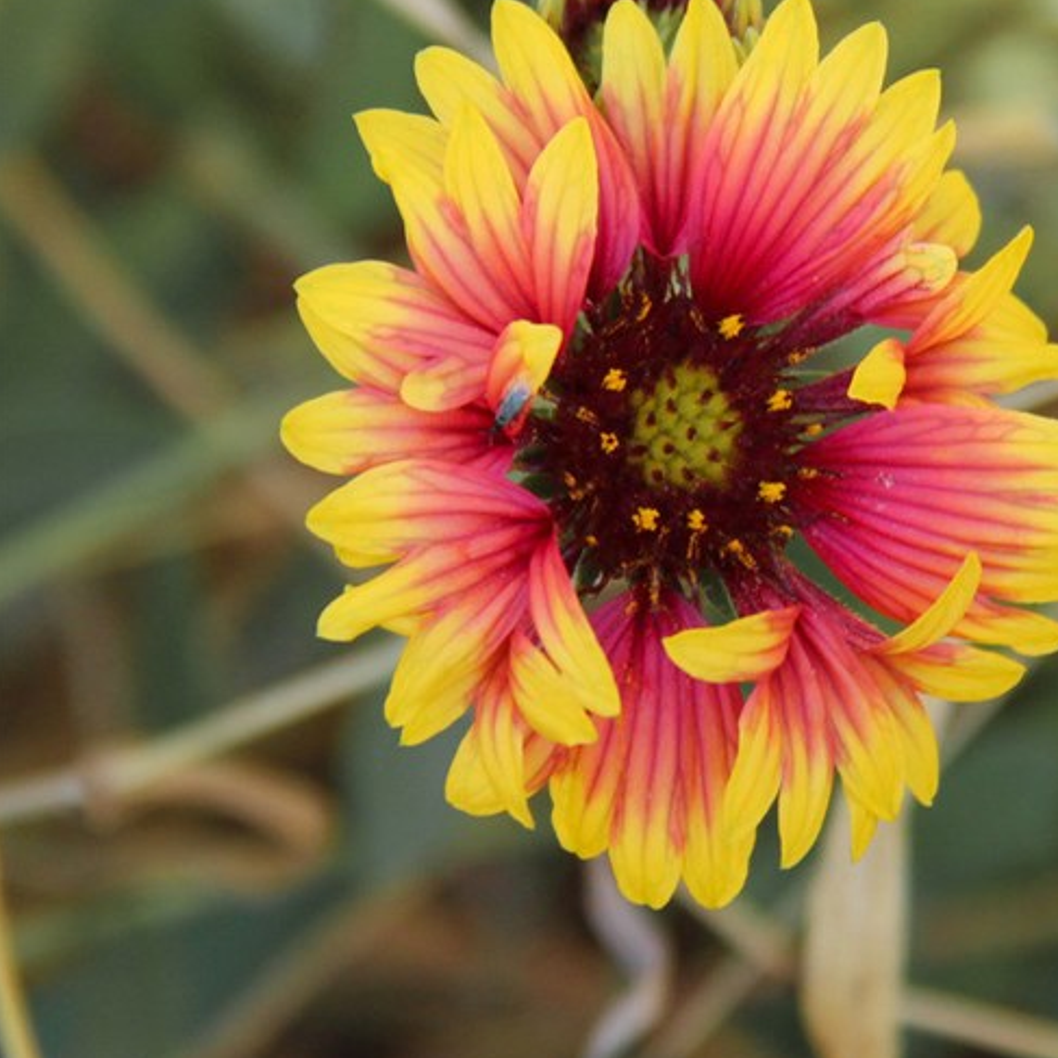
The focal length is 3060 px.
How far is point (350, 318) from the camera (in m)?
0.180
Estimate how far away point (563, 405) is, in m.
0.198
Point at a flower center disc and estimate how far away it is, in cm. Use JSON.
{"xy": [668, 439], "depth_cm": 20.3}
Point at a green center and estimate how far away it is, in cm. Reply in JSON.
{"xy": [685, 431], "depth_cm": 20.4}
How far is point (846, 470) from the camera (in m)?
0.198
